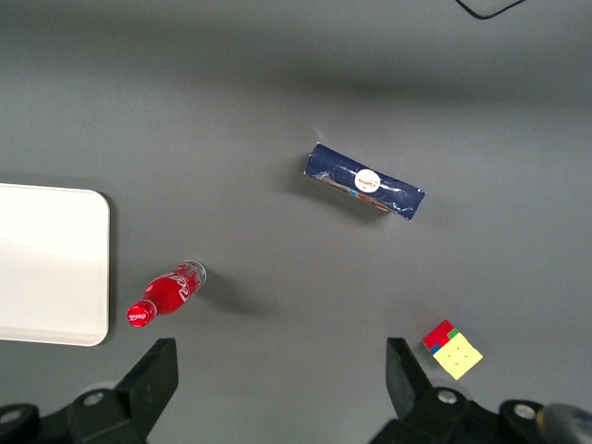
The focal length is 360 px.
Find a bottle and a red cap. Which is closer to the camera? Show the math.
Bottle: pixel (169, 290), depth ~ 47.9 cm
Red cap: pixel (142, 312), depth ~ 42.1 cm
Depths: 42.1 < 47.9
Closer to the camera: red cap
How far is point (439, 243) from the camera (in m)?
0.59
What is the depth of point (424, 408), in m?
0.09
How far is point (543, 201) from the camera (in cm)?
57.9
